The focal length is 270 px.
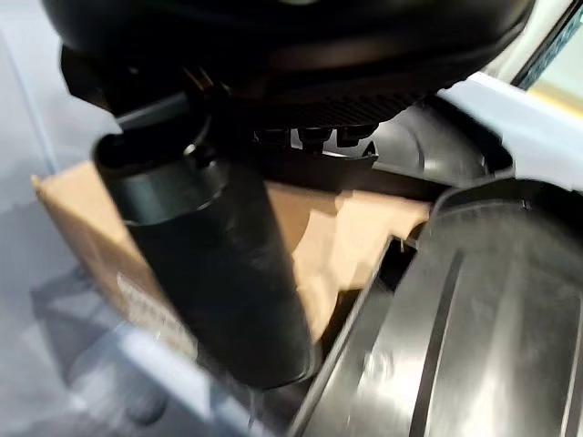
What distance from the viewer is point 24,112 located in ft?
0.524

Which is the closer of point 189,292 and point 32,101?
point 189,292

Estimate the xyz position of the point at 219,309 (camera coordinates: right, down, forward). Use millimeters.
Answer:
(-18, 21, 70)

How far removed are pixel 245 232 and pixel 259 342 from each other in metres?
0.036

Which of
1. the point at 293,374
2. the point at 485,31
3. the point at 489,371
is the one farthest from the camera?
the point at 489,371

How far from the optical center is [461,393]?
4.52 inches

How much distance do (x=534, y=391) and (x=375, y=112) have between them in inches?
5.62

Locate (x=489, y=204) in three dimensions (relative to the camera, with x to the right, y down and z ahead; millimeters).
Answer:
(142, -17, 196)

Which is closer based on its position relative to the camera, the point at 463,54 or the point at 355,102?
the point at 463,54

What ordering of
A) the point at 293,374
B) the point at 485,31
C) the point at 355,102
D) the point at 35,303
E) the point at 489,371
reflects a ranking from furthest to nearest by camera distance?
1. the point at 35,303
2. the point at 489,371
3. the point at 293,374
4. the point at 355,102
5. the point at 485,31

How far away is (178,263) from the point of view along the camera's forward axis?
0.061 metres

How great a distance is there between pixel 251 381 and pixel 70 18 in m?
0.096

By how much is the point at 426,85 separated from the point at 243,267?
0.055 meters

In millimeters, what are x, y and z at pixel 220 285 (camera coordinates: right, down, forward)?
(-17, 14, 67)

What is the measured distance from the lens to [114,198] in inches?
2.08

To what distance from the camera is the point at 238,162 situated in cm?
6.0

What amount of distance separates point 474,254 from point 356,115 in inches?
5.66

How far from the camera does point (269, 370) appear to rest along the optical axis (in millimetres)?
86

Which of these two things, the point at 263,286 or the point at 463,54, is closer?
the point at 463,54

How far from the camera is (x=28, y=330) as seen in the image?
202 mm

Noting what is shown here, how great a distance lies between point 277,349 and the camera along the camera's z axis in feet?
0.274

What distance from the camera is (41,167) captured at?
0.177 meters

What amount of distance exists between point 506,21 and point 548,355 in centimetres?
15.9
